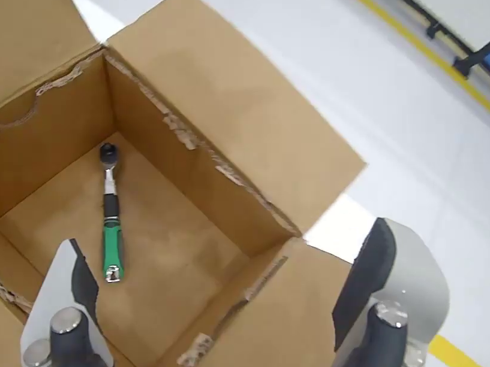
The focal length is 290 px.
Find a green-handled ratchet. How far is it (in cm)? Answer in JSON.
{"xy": [108, 151], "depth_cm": 41.7}
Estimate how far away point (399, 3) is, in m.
1.861
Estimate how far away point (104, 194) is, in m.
0.405
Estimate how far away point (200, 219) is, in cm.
44.9
